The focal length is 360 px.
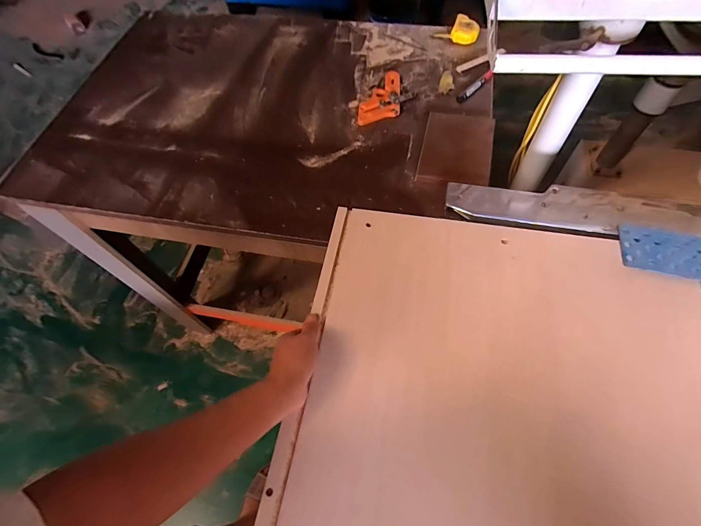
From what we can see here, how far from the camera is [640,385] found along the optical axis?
1.569 ft

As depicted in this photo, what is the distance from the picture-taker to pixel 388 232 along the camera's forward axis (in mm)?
642

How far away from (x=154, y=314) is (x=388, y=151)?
1295 mm

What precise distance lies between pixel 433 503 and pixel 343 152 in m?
0.650

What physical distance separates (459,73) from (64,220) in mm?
974

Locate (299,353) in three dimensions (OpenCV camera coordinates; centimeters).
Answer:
(-6.8, 12.1, 48.4)

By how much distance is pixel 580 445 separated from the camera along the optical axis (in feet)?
1.476

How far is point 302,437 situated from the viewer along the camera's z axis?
1.592 ft

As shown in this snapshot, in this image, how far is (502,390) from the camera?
50.2 cm

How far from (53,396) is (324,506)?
158.1 cm

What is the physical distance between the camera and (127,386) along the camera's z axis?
143.0 centimetres

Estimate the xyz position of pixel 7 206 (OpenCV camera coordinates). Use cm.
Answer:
(-156.0, -25.9, 169.1)

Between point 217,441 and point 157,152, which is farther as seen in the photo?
point 157,152

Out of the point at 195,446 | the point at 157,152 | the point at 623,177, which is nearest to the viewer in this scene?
the point at 195,446

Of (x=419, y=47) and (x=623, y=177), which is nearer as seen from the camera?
(x=419, y=47)

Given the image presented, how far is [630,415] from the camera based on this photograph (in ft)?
1.515

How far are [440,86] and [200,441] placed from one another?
2.785 feet

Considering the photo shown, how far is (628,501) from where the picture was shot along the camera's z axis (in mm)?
418

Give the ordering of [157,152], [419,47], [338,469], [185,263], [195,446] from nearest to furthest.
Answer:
[195,446] < [338,469] < [157,152] < [419,47] < [185,263]

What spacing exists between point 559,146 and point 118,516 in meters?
0.904

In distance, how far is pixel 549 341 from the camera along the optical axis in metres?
0.520

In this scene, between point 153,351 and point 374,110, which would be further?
point 153,351

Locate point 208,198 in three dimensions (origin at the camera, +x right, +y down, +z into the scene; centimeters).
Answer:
(-28.6, -12.9, 74.2)
